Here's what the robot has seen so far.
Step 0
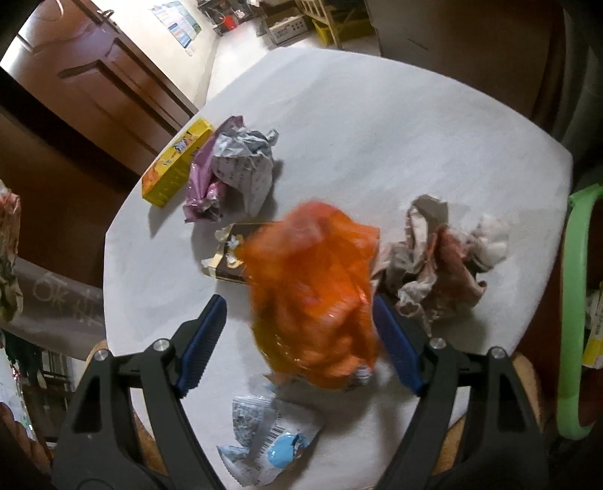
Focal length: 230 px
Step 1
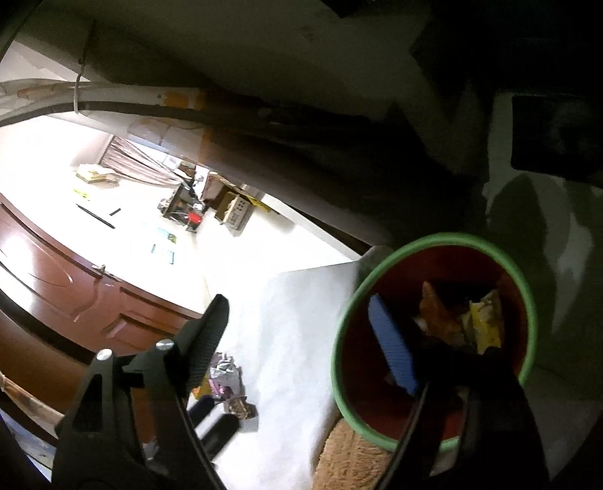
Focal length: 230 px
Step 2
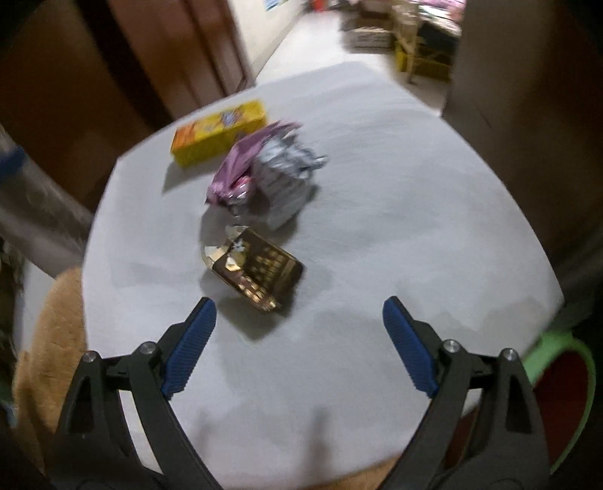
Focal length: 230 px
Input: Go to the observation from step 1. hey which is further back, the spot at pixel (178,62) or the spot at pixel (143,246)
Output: The spot at pixel (143,246)
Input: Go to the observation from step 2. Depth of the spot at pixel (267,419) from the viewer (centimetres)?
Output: About 14.2 cm
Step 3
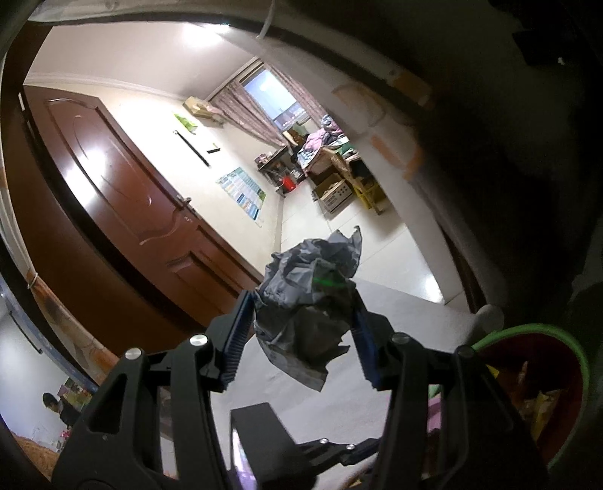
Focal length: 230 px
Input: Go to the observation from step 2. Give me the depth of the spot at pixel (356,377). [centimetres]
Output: About 15.0 cm
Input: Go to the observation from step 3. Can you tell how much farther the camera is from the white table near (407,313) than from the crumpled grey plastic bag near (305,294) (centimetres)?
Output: About 26.5 cm
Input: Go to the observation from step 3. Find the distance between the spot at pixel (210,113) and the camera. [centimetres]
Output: About 324.8 cm
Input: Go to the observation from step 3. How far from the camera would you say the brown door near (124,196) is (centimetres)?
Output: About 77.6 cm
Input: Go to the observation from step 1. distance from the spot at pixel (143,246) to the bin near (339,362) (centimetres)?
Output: About 242.7 cm
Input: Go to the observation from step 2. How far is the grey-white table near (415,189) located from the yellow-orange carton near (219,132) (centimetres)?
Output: About 22.7 cm
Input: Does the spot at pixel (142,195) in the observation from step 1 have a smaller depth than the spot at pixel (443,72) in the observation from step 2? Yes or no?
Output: No
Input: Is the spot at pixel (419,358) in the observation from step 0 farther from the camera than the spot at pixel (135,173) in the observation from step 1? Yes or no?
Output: No
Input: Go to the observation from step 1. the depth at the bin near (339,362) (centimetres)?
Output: About 24.8 cm
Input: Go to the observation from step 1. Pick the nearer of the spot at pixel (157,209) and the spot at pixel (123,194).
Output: The spot at pixel (123,194)
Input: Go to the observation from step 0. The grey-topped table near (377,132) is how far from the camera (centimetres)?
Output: About 19.4 cm
